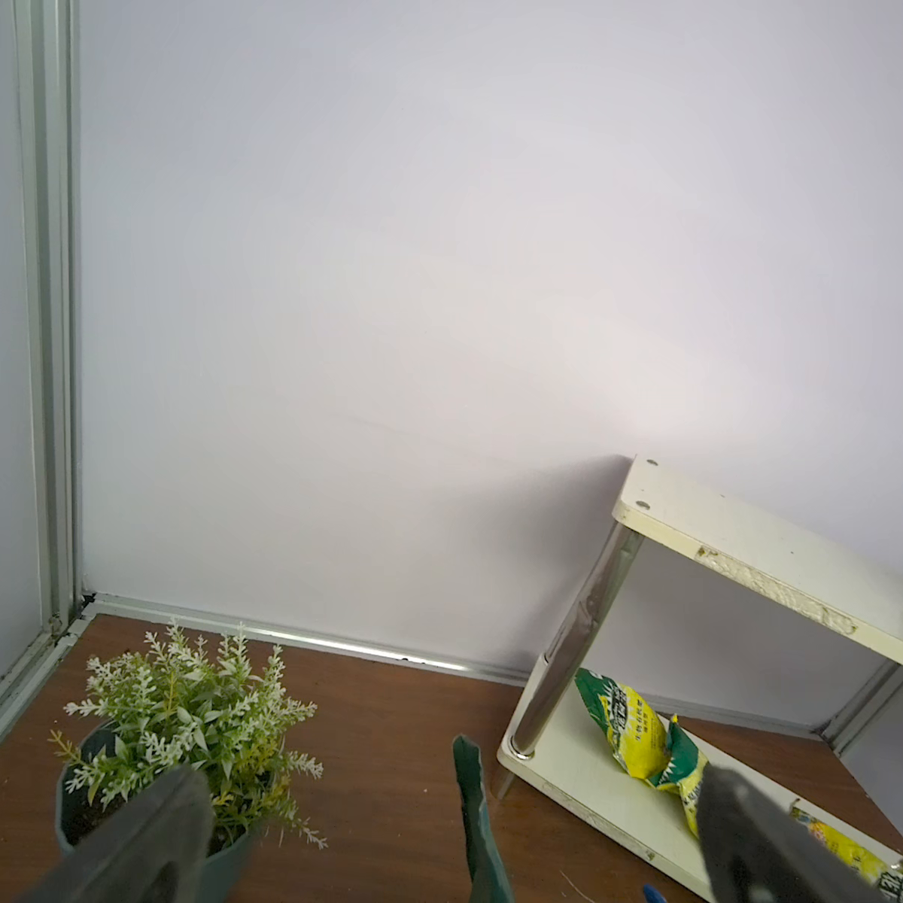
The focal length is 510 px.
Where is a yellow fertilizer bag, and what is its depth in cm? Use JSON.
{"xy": [657, 754], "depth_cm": 55.1}
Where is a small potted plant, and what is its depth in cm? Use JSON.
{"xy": [190, 709], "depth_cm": 34.1}
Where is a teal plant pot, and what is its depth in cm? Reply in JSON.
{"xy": [226, 863], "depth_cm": 32.4}
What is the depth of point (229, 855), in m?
0.322
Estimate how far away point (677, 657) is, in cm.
73.1
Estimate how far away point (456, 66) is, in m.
0.437
